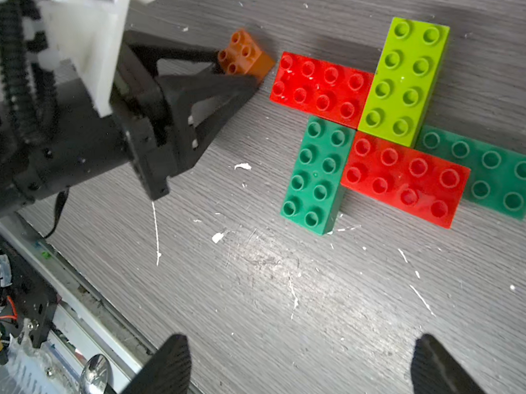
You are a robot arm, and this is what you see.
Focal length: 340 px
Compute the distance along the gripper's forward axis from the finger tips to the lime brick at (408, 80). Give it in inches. 4.8
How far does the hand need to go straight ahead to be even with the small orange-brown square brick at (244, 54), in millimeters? 196
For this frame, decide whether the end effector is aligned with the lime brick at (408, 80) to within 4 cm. Nope.
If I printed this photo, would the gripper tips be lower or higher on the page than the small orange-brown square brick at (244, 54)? Lower.
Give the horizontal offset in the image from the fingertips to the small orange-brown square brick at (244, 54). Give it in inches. left by 1.9
